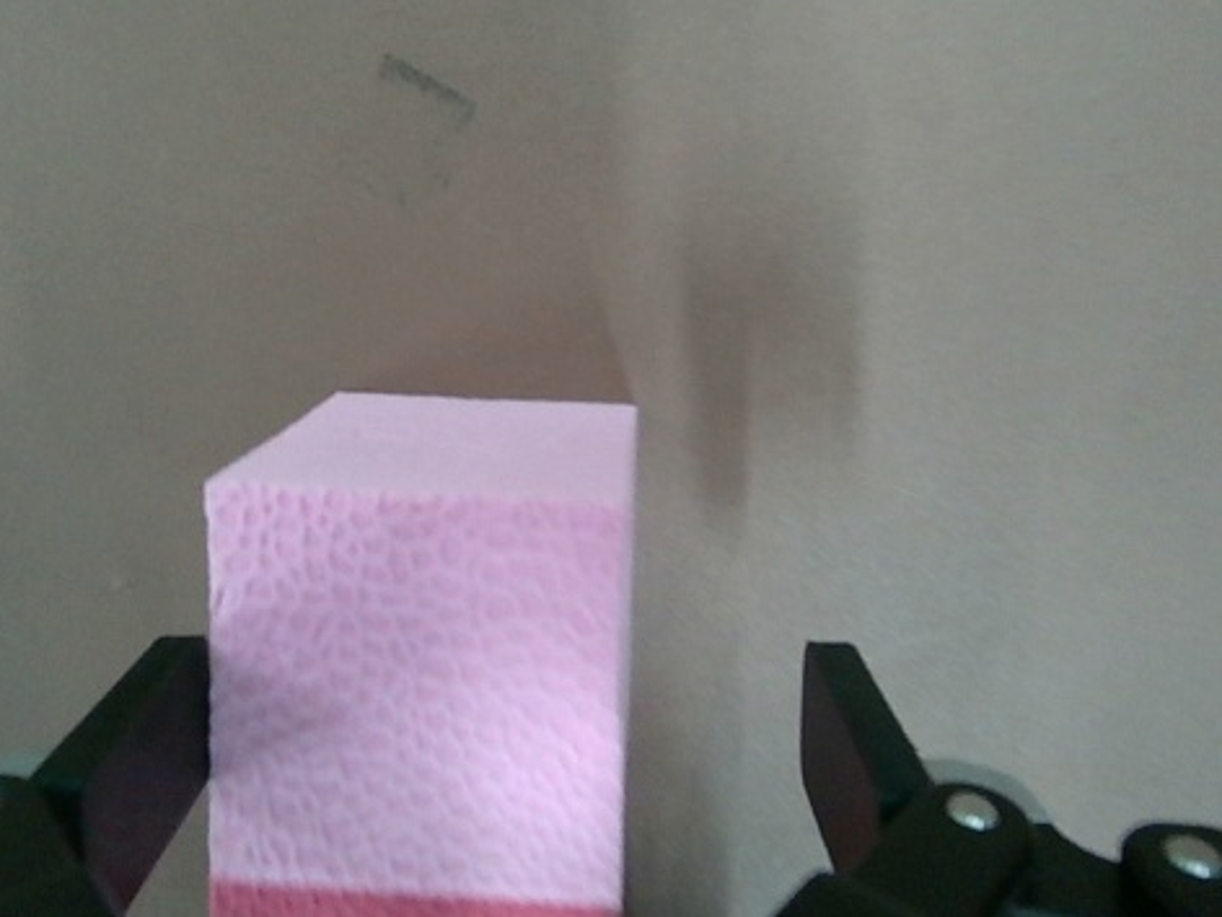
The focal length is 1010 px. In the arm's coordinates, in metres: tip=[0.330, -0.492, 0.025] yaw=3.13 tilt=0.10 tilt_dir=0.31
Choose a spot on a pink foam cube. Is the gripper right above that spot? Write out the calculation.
Pink foam cube: at (425, 672)
Spot straight below the gripper: (507, 699)
Gap right in the picture ≈ -0.005 m
Gap up in the picture ≈ 0.019 m
Picture right, in the arm's axes = (cos(yaw), sin(yaw)) = (cos(3.13), sin(3.13)) = (-1.000, 0.012)
Picture up, in the arm's axes = (-sin(yaw), cos(yaw)) = (-0.012, -1.000)
Move = gap right · picture right + gap up · picture up = -0.005 · (-1.000, 0.012) + 0.019 · (-0.012, -1.000) = (0.005, -0.019) m
New position = tip + move = (0.330, -0.492) + (0.005, -0.019) = (0.335, -0.511) m
Length of the move = √(0.005² + (-0.019)²) = 0.01965 m
Lined up (within 0.02 m)? 0.01965 < 0.02, so yes
